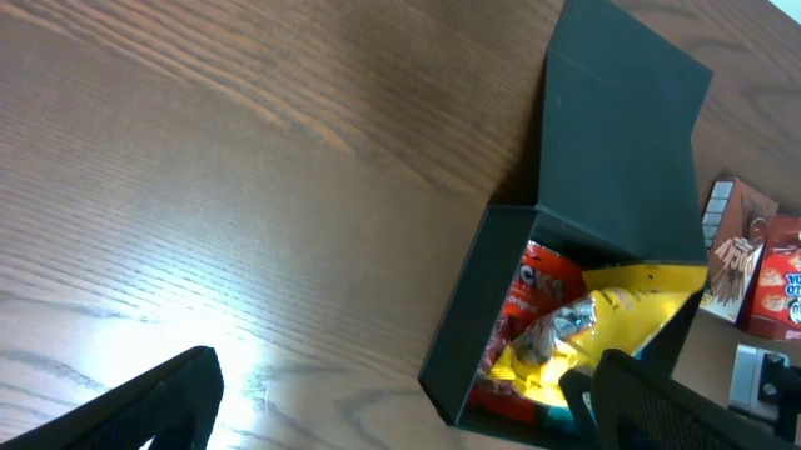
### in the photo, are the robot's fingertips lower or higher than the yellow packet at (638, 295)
lower

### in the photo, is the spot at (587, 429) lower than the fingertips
yes

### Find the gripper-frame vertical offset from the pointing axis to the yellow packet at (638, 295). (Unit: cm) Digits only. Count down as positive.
11.6

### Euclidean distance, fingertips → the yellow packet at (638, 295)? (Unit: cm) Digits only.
29.0

